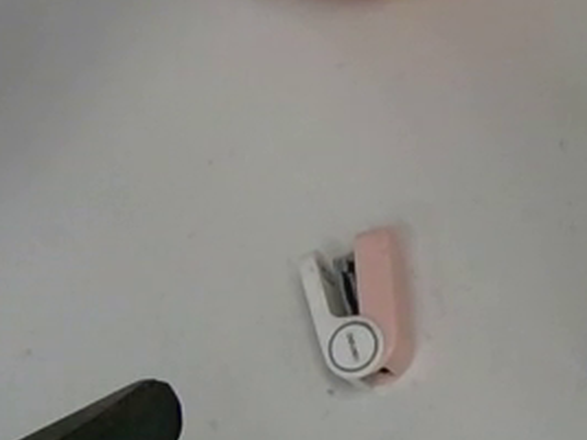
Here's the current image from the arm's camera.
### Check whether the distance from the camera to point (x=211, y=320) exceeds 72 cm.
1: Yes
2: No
2

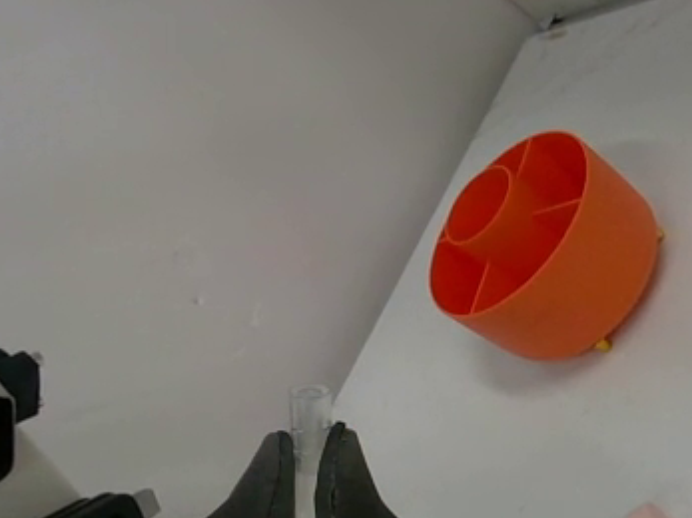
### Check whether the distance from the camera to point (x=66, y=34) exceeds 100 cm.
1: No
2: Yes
1

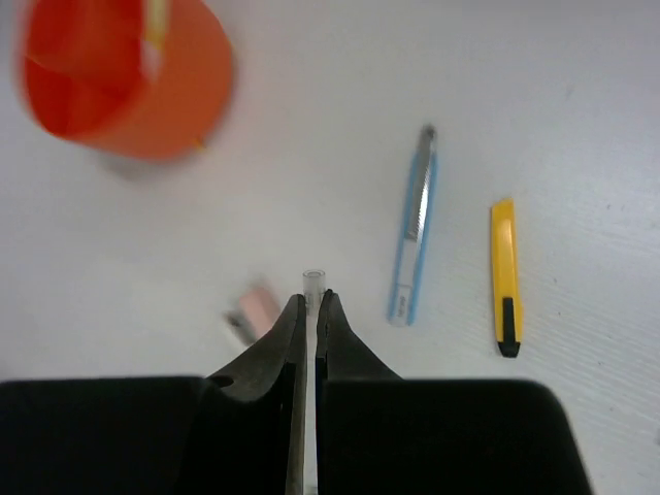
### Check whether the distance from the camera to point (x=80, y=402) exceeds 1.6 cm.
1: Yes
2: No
1

